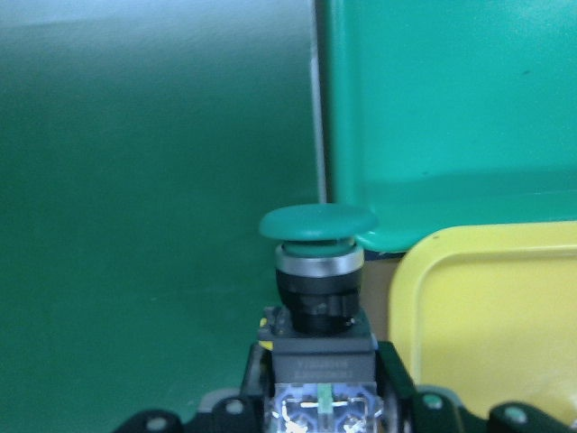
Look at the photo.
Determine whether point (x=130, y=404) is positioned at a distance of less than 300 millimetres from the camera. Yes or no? Yes
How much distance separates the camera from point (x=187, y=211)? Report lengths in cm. I'd estimate 16.1 centimetres.
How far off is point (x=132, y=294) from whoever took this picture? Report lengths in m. About 0.165 metres from the camera.
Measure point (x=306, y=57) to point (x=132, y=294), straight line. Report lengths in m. Just about 0.113 metres.
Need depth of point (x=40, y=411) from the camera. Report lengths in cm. Estimated at 17.5 centimetres.
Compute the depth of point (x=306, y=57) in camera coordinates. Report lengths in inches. It's roughly 6.2 inches from the lens.
